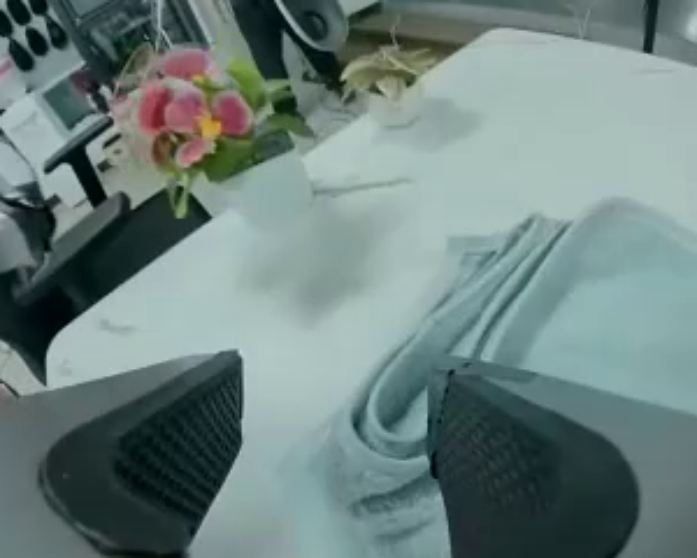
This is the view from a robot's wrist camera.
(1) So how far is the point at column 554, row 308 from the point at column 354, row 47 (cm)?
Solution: Looks like 256.9 centimetres.
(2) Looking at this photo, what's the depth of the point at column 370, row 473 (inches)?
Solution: I'd say 6.9 inches.
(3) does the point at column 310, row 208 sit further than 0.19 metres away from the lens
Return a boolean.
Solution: True
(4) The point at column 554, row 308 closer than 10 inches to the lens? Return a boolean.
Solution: True
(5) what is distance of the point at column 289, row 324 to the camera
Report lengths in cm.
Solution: I'd estimate 23.9 centimetres.
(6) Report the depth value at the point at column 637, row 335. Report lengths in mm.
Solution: Maybe 170 millimetres.
